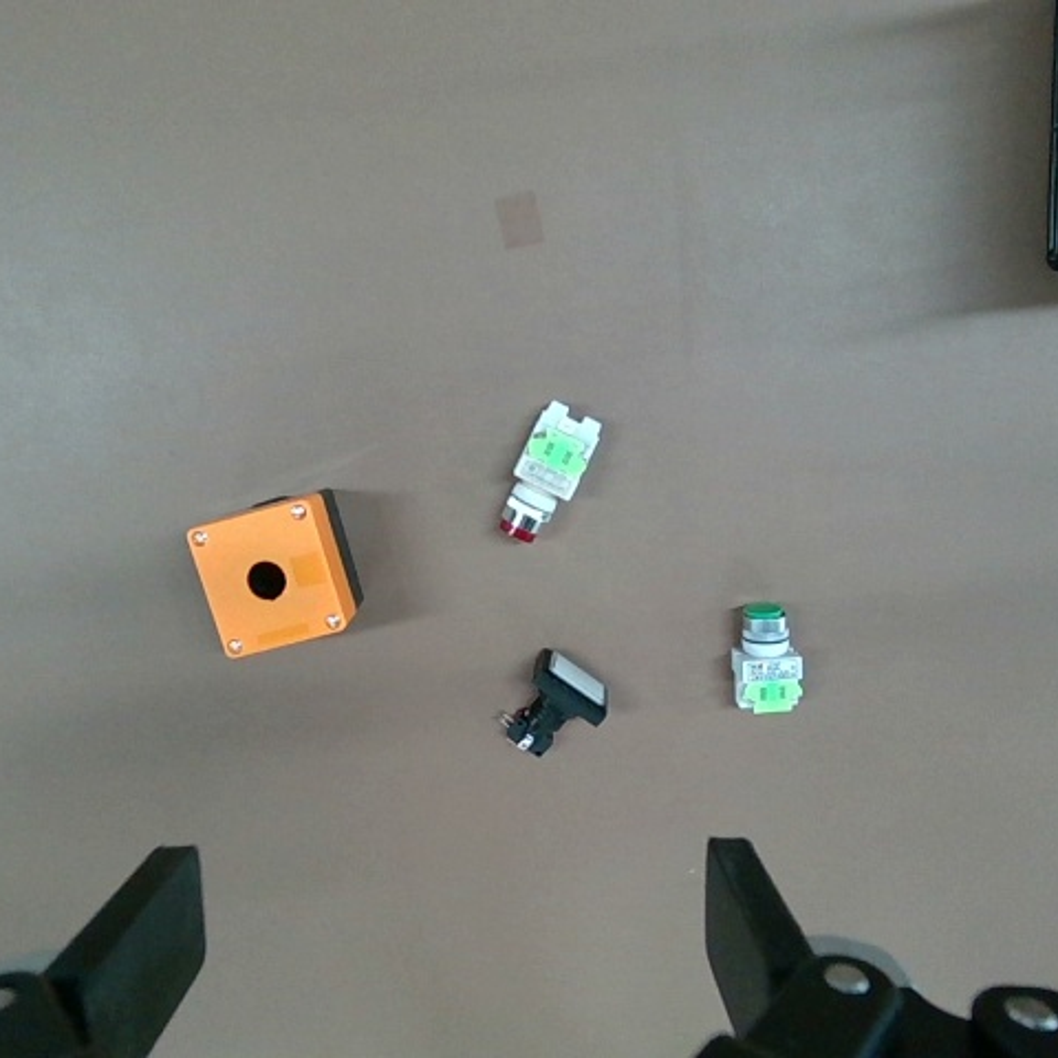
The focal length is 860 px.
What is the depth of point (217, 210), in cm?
49.8
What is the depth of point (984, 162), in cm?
49.6
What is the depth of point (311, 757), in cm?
55.9
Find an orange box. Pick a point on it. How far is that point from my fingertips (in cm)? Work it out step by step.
Where the fingertips would meet: at (460, 861), depth ≈ 16.4 cm
Orange box: at (274, 563), depth ≈ 47.0 cm
Forward = object depth - fingertip depth = 47.0 - 16.4 = 30.6 cm
Right of the fingertips ≈ -12.2 cm
Down from the fingertips ≈ -4.9 cm
Straight-line distance = √(forward² + right² + down²) = √(30.6² + (-12.2)² + (-4.9)²) = 33.3 cm
